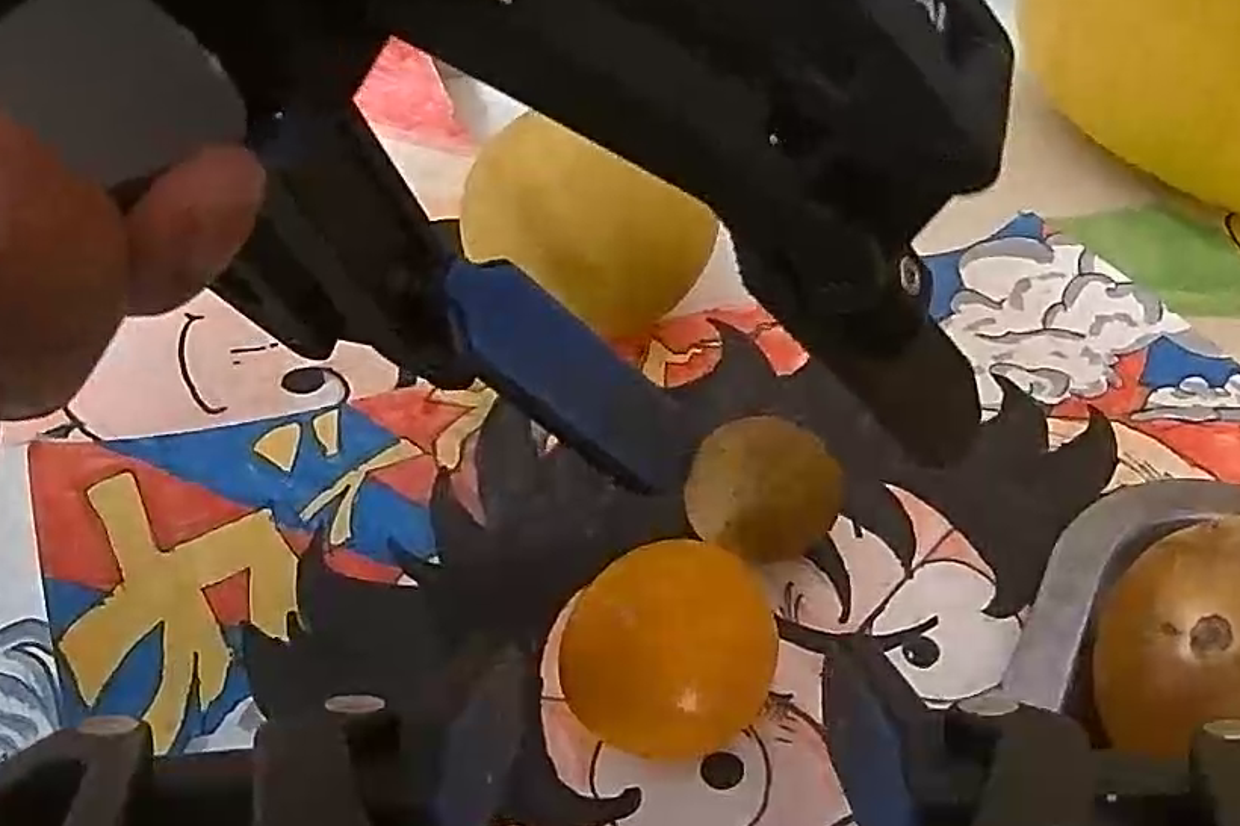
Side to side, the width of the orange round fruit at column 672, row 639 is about 3.3 cm.
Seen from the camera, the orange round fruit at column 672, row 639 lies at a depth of 16.5 cm.
